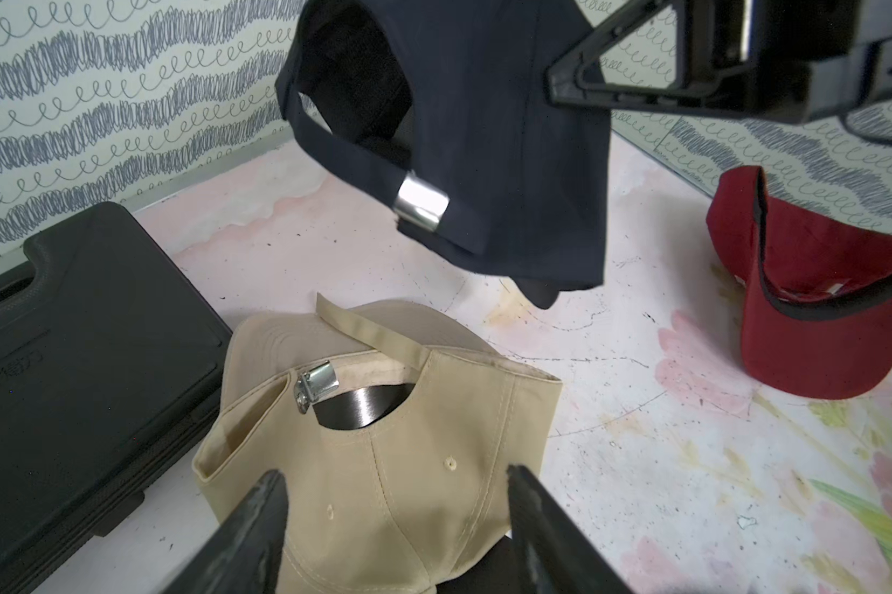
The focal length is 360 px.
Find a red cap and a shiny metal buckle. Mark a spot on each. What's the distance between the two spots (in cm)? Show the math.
Red cap: at (810, 306), depth ~ 37.4 cm
Shiny metal buckle: at (421, 200), depth ~ 15.6 cm
Offset in the image plane ~ 42.1 cm
Depth offset = 37.4 - 15.6 = 21.8 cm
Distance = sqrt(offset in the image plane**2 + depth offset**2) = sqrt(42.1**2 + 21.8**2) = 47.4 cm
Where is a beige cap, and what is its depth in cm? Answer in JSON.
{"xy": [475, 417], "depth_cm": 24.7}
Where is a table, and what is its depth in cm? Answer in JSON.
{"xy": [615, 446], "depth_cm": 31.7}
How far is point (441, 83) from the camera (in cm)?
16.2
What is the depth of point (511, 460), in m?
0.244
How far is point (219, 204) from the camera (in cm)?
38.8
